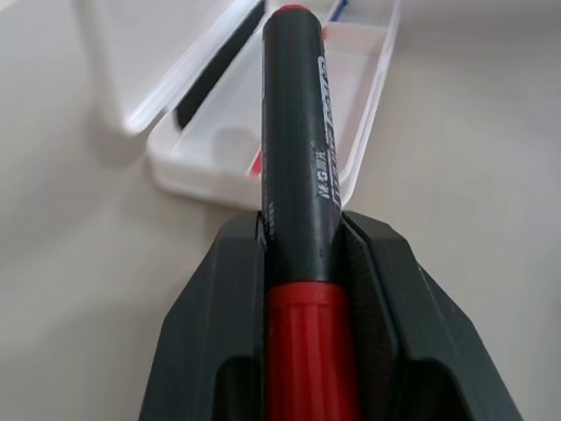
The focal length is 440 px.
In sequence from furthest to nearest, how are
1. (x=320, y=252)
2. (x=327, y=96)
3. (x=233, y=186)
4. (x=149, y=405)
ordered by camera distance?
1. (x=233, y=186)
2. (x=327, y=96)
3. (x=320, y=252)
4. (x=149, y=405)

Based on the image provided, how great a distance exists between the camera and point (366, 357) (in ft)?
0.231

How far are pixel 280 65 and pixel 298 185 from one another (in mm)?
45

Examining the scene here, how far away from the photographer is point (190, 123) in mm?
213

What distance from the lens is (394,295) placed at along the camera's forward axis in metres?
0.065

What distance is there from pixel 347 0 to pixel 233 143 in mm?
158

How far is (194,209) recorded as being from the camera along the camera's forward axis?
0.182m

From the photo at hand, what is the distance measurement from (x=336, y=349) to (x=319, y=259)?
0.057 feet

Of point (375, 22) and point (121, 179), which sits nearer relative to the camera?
point (121, 179)

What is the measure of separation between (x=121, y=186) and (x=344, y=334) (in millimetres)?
145

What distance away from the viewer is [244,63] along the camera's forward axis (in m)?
0.250

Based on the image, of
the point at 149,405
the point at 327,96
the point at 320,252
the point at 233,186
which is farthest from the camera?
the point at 233,186

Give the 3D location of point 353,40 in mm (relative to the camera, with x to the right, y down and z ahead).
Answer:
(44, -103, 258)

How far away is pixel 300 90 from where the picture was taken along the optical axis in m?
0.116

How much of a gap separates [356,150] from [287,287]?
11.7 centimetres

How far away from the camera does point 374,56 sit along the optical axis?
24.9cm

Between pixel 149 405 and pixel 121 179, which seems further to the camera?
pixel 121 179

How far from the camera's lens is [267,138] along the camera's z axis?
11.1cm

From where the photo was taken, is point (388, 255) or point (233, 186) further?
point (233, 186)

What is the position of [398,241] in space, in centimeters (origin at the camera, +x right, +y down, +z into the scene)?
(2.1, 0.5, 7.7)

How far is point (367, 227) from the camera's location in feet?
0.280

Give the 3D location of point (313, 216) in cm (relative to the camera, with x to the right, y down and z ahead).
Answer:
(0.7, 0.1, 9.1)
